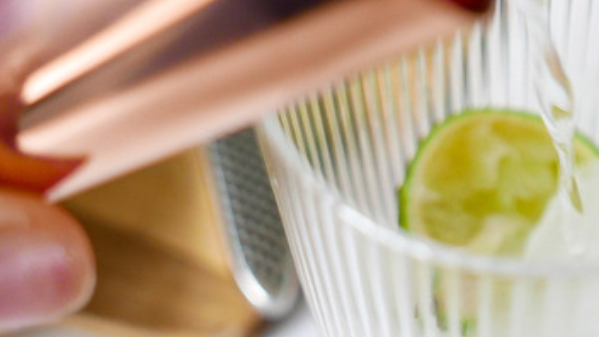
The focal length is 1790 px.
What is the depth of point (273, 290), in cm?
32.8
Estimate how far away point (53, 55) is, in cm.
22.9
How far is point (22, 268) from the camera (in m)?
0.29
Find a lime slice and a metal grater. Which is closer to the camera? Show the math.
Lime slice: at (484, 179), depth: about 29.8 cm
Metal grater: at (252, 225), depth: about 33.6 cm
Depths: 29.8 < 33.6
Answer: lime slice
